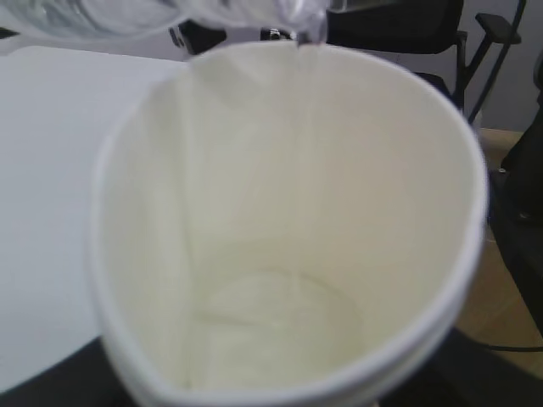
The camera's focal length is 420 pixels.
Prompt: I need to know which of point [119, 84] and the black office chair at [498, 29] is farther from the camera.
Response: the black office chair at [498, 29]

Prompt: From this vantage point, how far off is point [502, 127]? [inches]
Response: 74.6 in

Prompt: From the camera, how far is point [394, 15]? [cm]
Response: 141.1 cm

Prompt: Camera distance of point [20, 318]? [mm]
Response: 305 mm

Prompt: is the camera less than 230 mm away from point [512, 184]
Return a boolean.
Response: false

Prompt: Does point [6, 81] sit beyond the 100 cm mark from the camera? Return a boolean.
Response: false

